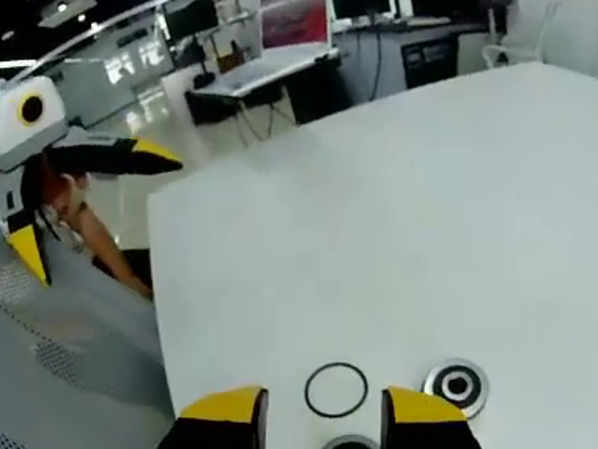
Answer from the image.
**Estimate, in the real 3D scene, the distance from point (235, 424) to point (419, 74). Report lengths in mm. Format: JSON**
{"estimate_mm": 2244}

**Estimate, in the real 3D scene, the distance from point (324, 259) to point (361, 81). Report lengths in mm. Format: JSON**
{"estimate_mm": 2177}

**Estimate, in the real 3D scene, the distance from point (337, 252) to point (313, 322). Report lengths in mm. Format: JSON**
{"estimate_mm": 82}

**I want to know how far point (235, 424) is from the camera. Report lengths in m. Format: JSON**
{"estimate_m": 0.081}

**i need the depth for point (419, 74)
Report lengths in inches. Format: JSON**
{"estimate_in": 75.2}

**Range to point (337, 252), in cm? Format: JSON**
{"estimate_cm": 32.0}

